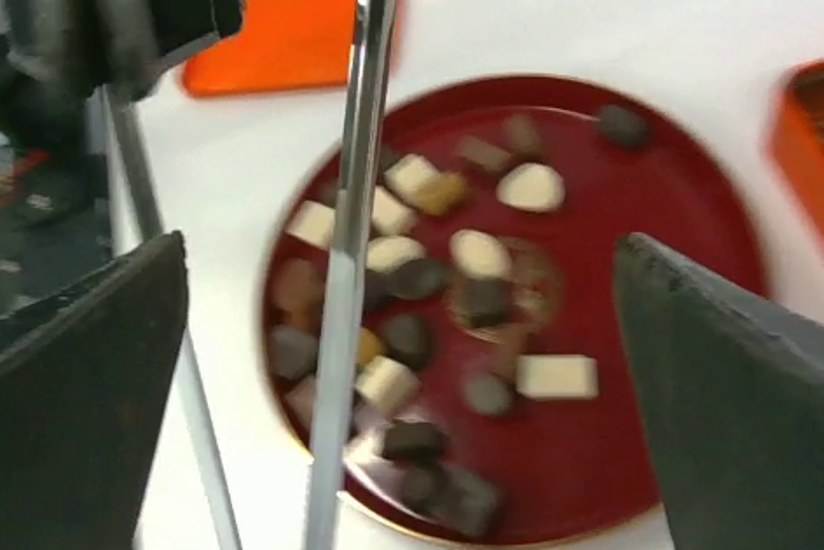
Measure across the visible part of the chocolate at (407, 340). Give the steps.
Actual span ≈ 3.4 cm
Endpoints: (397, 315), (420, 369)
Apparent span = √((420 - 397)² + (369 - 315)²) = 59 px
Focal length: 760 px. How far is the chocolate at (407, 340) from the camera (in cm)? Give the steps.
Depth = focal length × actual span / apparent span = 760 × 3.4 / 59 = 43.8 cm
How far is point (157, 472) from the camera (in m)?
0.449
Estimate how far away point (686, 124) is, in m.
0.502
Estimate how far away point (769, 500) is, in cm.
8.5
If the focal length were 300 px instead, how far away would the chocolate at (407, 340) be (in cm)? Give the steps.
Depth = focal length × actual span / apparent span = 300 × 3.4 / 59 = 17.3 cm
